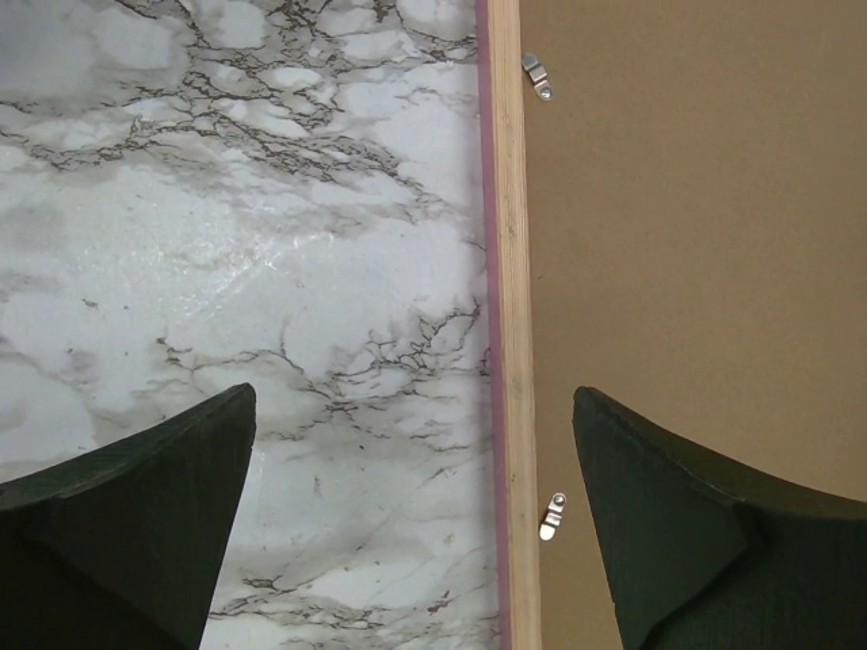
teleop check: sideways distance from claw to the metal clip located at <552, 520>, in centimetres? 6.5 cm right
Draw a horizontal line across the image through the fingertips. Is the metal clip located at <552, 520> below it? yes
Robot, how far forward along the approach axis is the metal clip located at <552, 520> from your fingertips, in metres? about 0.018 m
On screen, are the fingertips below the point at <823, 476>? no
